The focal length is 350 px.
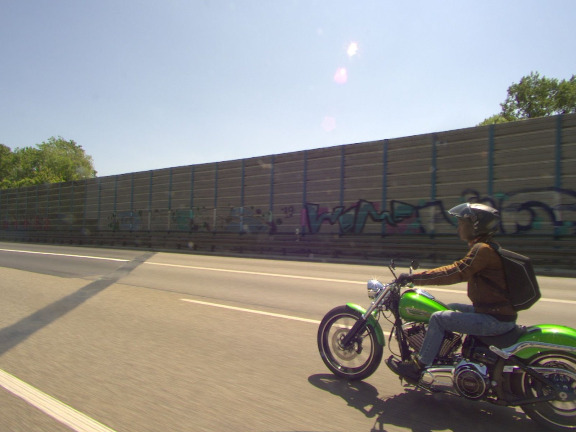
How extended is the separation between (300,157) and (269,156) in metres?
1.91

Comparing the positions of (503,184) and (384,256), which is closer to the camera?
(503,184)

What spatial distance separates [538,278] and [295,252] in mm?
14704

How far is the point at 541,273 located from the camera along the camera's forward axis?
2.48 metres

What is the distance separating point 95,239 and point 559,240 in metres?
28.6

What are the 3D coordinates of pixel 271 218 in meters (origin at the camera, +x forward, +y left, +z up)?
(18.33, 0.83, -0.12)

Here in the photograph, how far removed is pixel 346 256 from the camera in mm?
15081

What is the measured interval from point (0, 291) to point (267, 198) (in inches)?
478

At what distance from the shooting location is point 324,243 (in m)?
14.8

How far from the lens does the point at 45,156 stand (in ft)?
167

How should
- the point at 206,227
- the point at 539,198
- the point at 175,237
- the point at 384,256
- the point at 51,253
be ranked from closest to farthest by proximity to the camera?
the point at 539,198 < the point at 384,256 < the point at 51,253 < the point at 206,227 < the point at 175,237

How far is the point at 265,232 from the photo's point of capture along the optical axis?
60.3 feet

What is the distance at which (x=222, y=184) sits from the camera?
805 inches

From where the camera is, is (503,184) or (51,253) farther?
(51,253)

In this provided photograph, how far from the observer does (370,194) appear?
15.3 metres

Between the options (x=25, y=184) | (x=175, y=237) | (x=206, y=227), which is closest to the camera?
(x=206, y=227)

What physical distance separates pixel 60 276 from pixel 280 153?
11.1 metres

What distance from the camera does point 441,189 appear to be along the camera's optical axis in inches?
539

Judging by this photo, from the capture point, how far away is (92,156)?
52.0 m

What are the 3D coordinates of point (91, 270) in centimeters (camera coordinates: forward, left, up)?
(1119, 610, -164)

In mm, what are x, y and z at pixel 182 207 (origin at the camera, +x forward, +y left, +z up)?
(22265, 6560, 527)

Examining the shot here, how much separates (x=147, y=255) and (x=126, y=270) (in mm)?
5582

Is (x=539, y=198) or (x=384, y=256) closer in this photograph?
(x=539, y=198)
